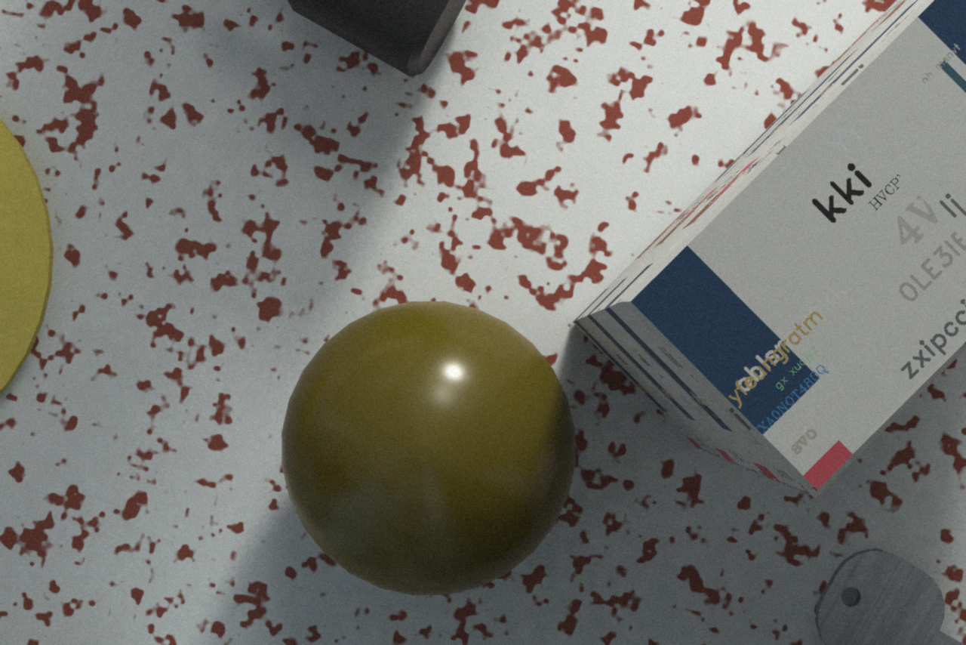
Operator: Quick one: depth of the ball at x=428, y=448 (millimetres)? Return JSON.
Robot: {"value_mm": 391}
Operator: I'd like the distance from the camera to the spot at x=514, y=361. (in millimetres) Return JSON.
Robot: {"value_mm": 403}
Operator: Find the distance between the spot at x=836, y=480 and the camera. (in millimetres) Return JSON.
Robot: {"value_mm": 447}
Operator: Pick the nearer of the spot at x=238, y=56 and the spot at x=754, y=156. Return JSON.
Robot: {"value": "spot at x=754, y=156"}
Operator: Distance of the spot at x=375, y=561 from the lens (millimetres)? Return JSON.
Robot: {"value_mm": 402}
Operator: Guess how far the spot at x=299, y=152 is from the lens. (in millimetres) Return JSON.
Robot: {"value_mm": 448}
Operator: depth from camera for the spot at x=570, y=637
(in millimetres) Return JSON.
Robot: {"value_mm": 447}
